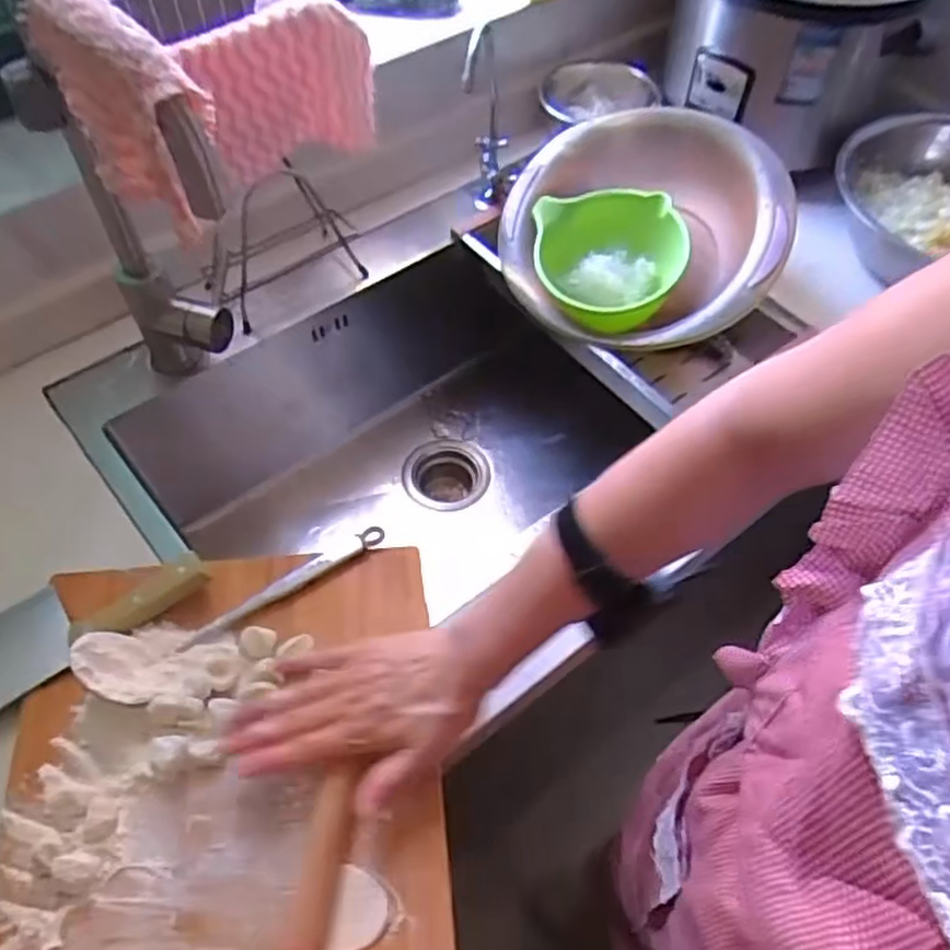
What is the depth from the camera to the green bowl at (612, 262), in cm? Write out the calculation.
Opposite edges: (532, 258), (690, 258)
Real span parallel to the image plane ≈ 17.0 cm
Span in pixels = 690 - 532 = 158 px
Focal length ≈ 760 px
Depth = focal length × real span / span in pixels = 760 × 17.0 / 158 = 81.8 cm
